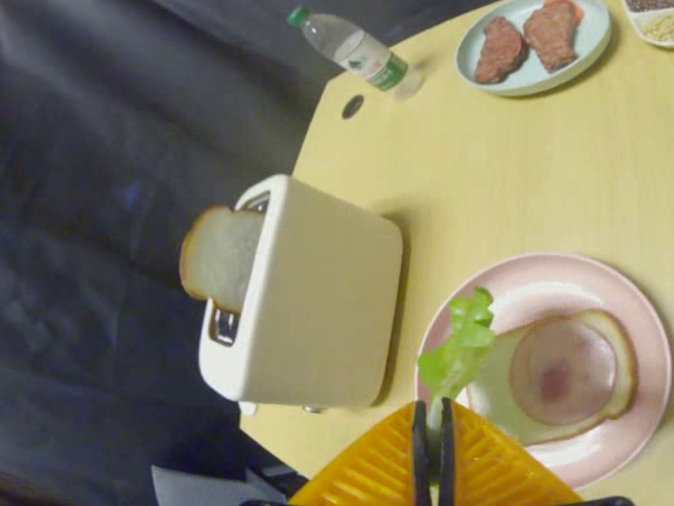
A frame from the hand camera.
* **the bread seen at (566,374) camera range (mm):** 222
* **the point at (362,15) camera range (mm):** 650
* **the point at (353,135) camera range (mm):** 596
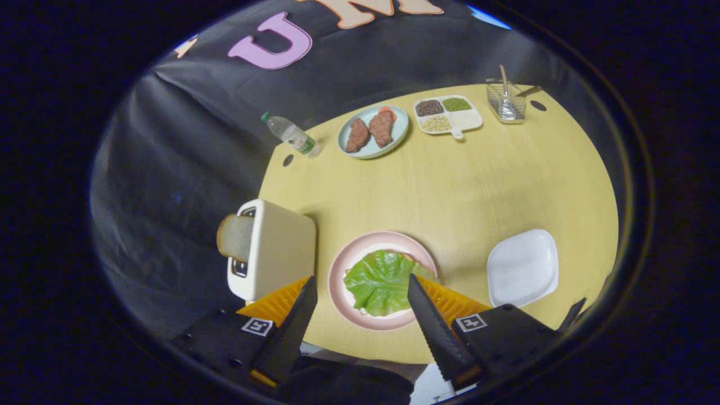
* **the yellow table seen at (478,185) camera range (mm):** 305
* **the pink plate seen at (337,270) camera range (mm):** 345
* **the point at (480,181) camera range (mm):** 306
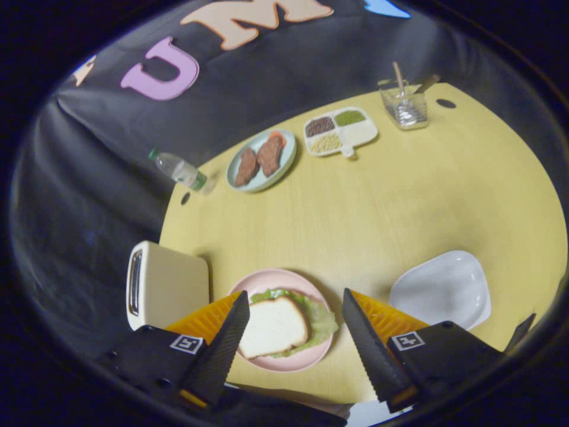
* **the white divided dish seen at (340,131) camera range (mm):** 392
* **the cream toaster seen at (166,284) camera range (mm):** 283
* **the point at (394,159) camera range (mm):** 316
